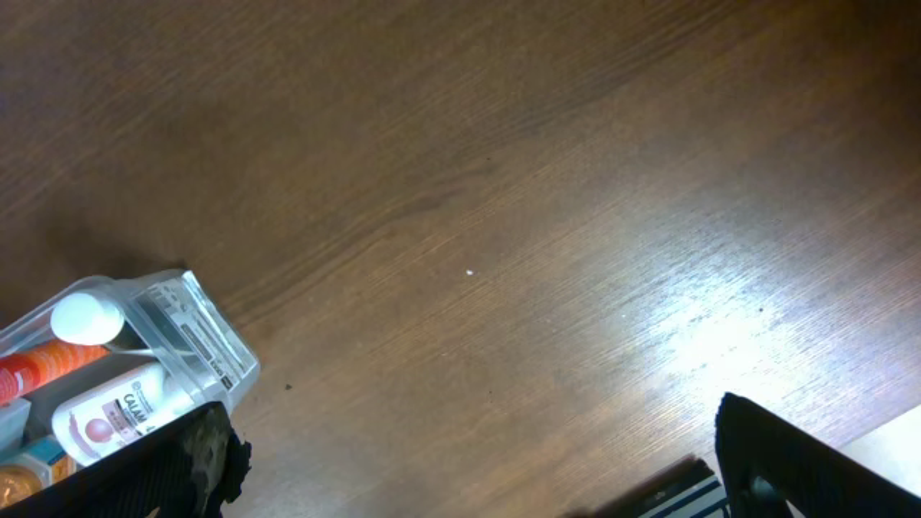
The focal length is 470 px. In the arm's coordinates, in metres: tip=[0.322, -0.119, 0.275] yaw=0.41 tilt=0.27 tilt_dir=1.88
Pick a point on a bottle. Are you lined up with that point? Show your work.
Bottle: pixel (33, 367)
Spot straight below the gripper: (448, 244)
Error right in the picture ≈ -0.274 m
Error up in the picture ≈ -0.071 m
Picture right, in the arm's axes = (cos(yaw), sin(yaw)) = (cos(0.41), sin(0.41)) = (0.917, 0.399)
Picture up, in the arm's axes = (-sin(yaw), cos(yaw)) = (-0.399, 0.917)
Move = error right · picture right + error up · picture up = -0.274 · (0.917, 0.399) + (-0.071) · (-0.399, 0.917) = (-0.223, -0.174) m
Target = tip + move = (0.322, -0.119) + (-0.223, -0.174) = (0.099, -0.293) m
Distance to move = √((-0.223)² + (-0.174)²) = 0.283 m
Lined up (within 0.02 m)? 0.283 ≥ 0.02, so no
